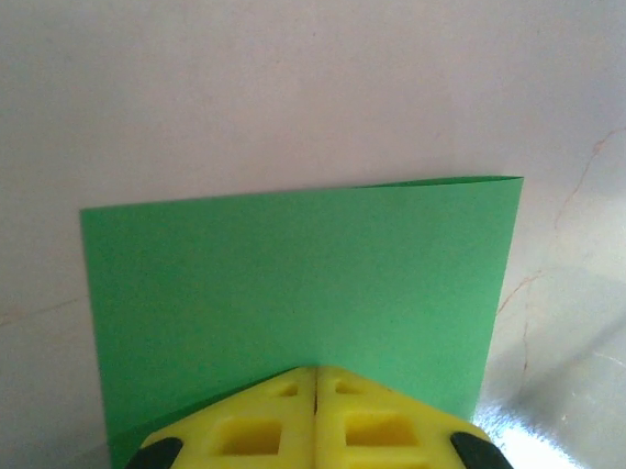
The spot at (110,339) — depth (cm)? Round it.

7

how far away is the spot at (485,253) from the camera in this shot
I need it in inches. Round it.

5

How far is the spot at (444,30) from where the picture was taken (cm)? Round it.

9

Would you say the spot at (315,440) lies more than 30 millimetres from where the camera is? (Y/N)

Y.

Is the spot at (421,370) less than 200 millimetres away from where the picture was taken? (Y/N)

Y.

